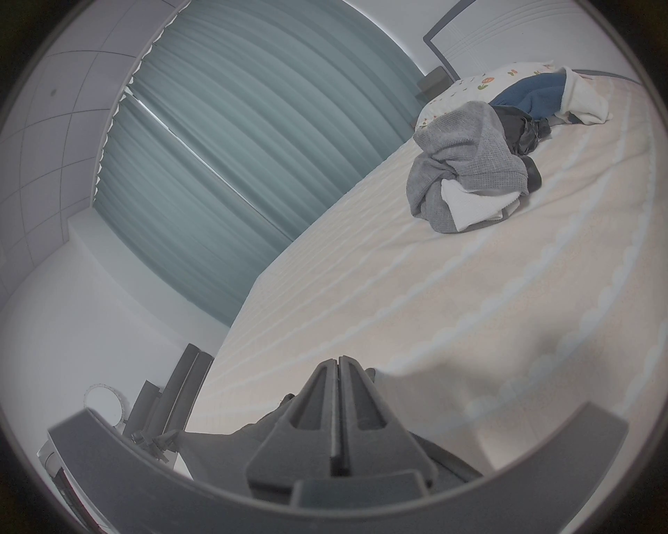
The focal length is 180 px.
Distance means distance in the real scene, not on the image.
Q1. Now find how far the spot at pixel <412, 180> is from the spot at pixel <293, 166>.
A1. 1186 mm

Q2. How far is the spot at pixel <360, 171> from where the picture was taken?
A2. 1260 mm

Q3. please estimate depth for the spot at pixel <293, 166>
A3. 1231 mm

Q4. How much distance separates the camera from the spot at pixel <319, 138>?
A4. 1132 mm

Q5. Work out how far the spot at pixel <412, 180> is from the camera's viewpoint.
A5. 307 mm

Q6. What depth would a depth sensor at the camera report for the spot at pixel <271, 325>?
A6. 523 mm

Q7. Give me the direct distance from the spot at pixel <394, 106> to the spot at pixel <360, 171>.
A7. 578 mm

Q8. I want to know how far the spot at pixel <271, 325> is from the spot at pixel <445, 196>.
A8. 544 mm

